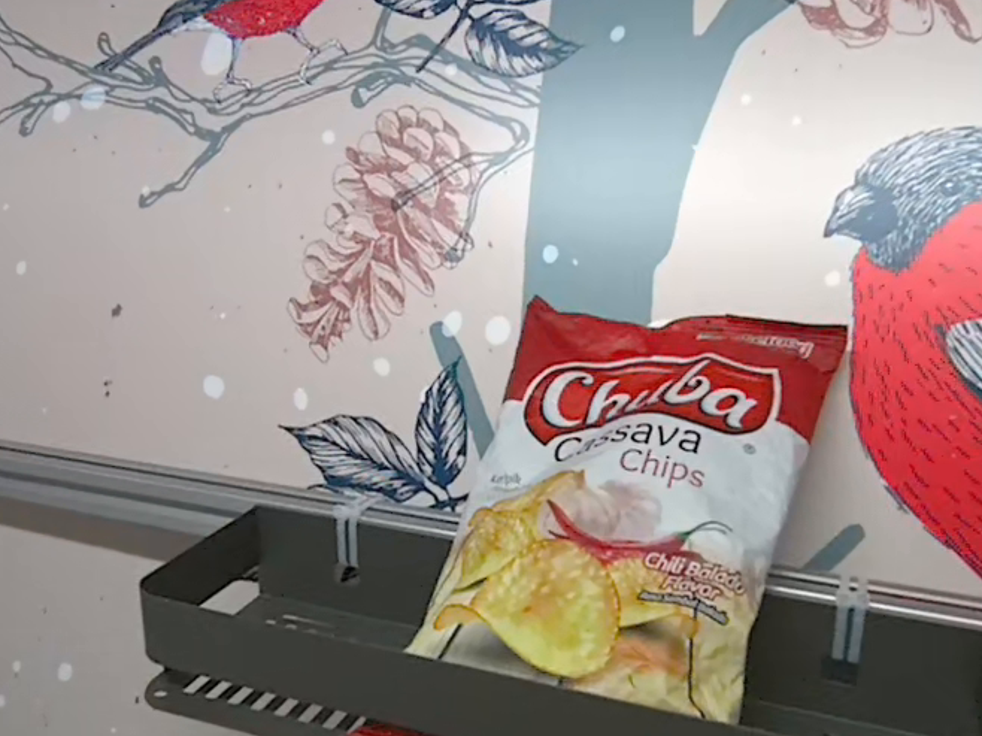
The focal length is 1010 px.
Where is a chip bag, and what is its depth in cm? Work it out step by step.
Location: (627, 509)
Endpoints: (488, 449), (776, 534)
Apparent size = sqrt((776 - 488)^2 + (534 - 449)^2) = 300 px
True size: about 15.7 cm
Distance from the camera = focal length * true size / apparent size = 1010 * 15.7 / 300 = 52.9 cm
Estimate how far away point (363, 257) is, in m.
0.678
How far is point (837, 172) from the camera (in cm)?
56.9
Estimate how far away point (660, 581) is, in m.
0.457
